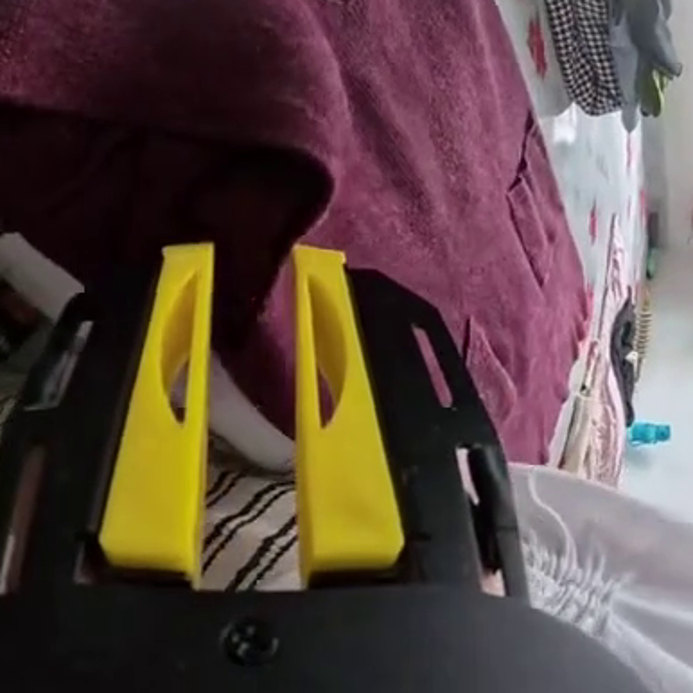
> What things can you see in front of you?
I can see a burgundy garment, some white gathered fabric, a striped cloth, other clothes in the background and a small turquoise object, beyond my black and yellow gripper.
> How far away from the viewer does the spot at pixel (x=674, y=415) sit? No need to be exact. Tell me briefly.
Roughly 195 cm.
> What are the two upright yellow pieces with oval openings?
They are the fingers of my gripper.
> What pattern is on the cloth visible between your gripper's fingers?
It has dark stripes on a whitish background.
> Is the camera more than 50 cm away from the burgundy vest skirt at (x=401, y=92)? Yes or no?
no
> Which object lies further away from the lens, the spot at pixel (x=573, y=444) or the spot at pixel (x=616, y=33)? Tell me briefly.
the spot at pixel (x=573, y=444)
